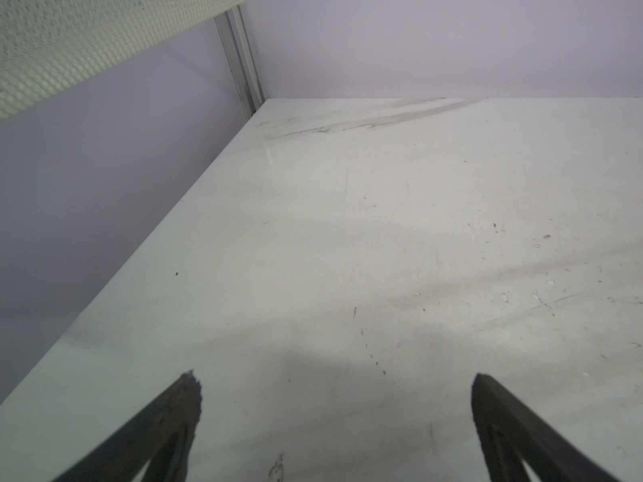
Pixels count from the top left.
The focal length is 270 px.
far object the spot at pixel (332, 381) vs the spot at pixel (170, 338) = spot at pixel (170, 338)
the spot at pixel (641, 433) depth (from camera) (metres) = 0.117
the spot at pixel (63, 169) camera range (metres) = 0.230
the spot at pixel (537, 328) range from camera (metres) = 0.152
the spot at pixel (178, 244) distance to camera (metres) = 0.248
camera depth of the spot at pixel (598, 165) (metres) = 0.228
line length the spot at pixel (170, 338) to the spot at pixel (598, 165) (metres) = 0.376
